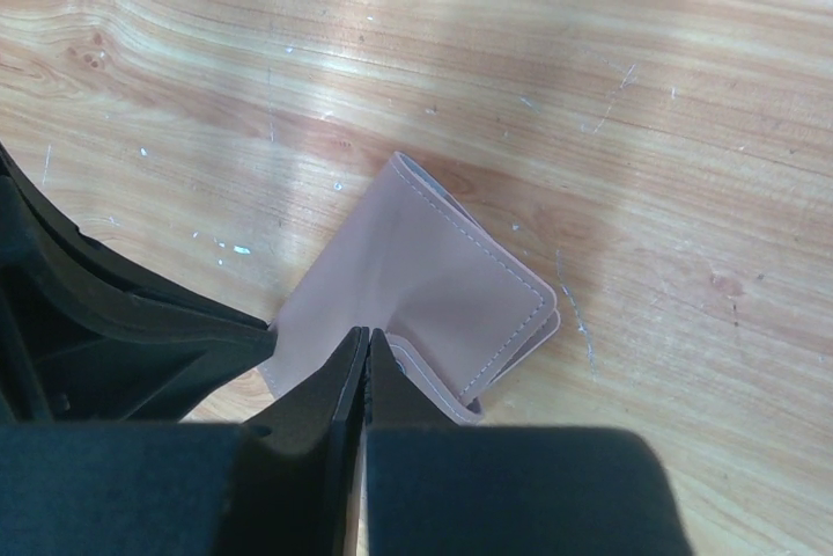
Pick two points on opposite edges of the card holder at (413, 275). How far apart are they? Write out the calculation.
Actual span ≈ 7.6 cm
Opposite edges: (319, 256), (479, 395)
Span in the image = √((479 − 319)² + (395 − 256)²) = 212 px
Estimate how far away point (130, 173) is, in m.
0.23
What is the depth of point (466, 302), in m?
0.15
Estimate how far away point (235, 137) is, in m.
0.21
